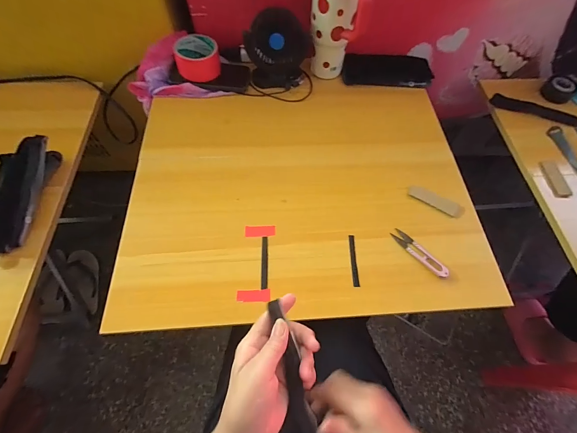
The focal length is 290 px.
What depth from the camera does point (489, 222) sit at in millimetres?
1005

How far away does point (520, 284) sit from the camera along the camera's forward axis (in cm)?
94.0

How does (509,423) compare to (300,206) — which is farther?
(509,423)

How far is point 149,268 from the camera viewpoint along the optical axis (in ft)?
1.451

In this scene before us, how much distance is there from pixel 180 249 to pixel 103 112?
1.768ft

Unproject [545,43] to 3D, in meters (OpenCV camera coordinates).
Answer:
(0.613, -0.413, 0.668)

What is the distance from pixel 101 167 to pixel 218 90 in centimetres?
43.3

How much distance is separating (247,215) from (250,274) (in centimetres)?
10.1

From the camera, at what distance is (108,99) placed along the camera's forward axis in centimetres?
74.7

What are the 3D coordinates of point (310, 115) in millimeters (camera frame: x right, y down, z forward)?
(46, -209, 597)

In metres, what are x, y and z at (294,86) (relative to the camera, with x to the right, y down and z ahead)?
(0.014, -0.285, 0.632)

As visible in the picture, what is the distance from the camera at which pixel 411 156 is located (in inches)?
21.88

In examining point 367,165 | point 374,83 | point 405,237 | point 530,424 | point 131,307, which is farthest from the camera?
point 530,424

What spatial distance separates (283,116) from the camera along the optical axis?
0.593 meters

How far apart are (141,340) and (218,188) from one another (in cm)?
66.6

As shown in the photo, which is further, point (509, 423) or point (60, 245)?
point (60, 245)

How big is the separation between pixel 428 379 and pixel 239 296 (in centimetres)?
77.2

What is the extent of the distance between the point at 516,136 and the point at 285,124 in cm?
52.4

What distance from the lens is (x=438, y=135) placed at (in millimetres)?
576

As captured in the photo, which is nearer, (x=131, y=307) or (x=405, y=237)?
(x=131, y=307)

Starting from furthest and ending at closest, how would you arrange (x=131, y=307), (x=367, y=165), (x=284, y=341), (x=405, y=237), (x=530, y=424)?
(x=530, y=424), (x=367, y=165), (x=405, y=237), (x=131, y=307), (x=284, y=341)

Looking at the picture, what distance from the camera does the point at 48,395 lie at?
2.774 feet

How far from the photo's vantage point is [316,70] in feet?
2.117
